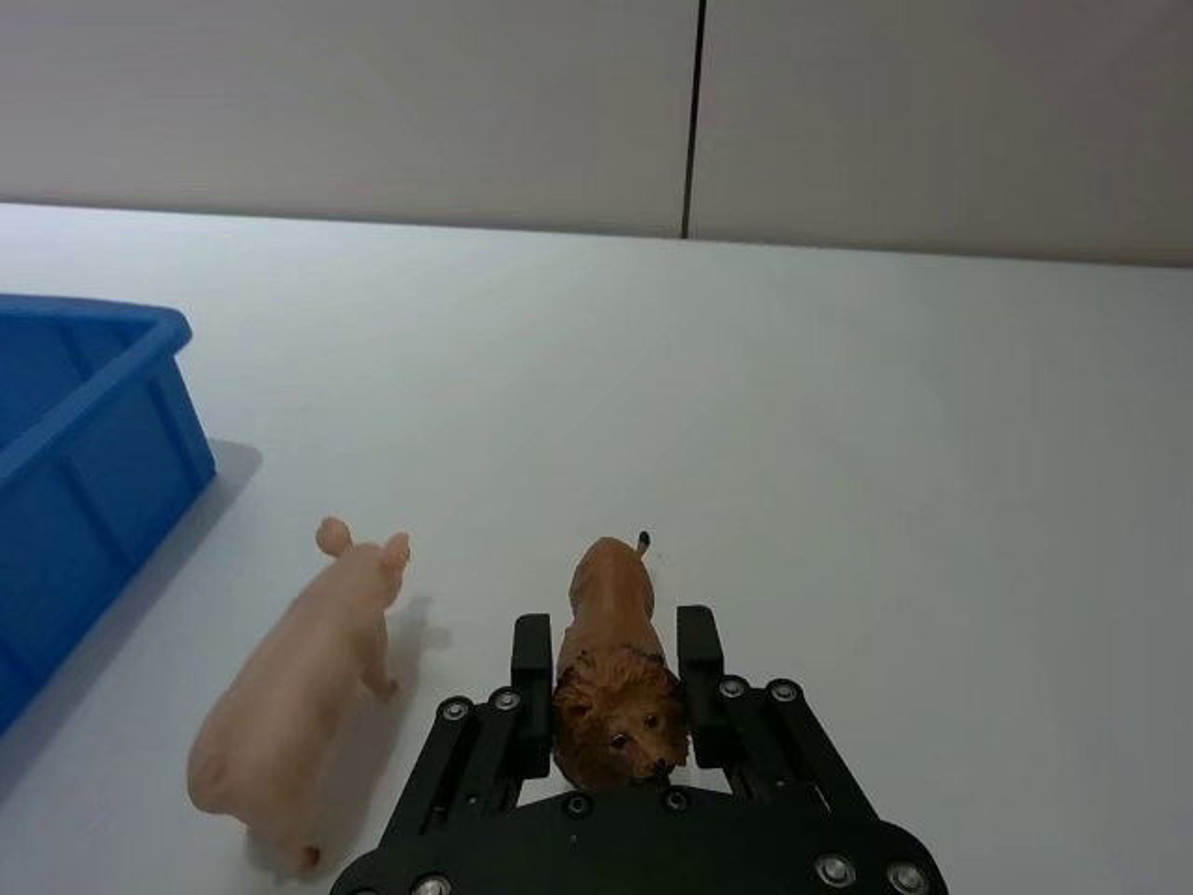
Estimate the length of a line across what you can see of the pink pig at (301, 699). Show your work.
Real size ≈ 8.4 cm
Endpoints: (246, 824), (372, 541)
Apparent size = √((372 − 246)² + (824 − 541)²) = 310 px
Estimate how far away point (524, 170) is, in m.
0.494
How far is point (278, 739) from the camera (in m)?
0.166
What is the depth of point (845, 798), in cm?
11.7
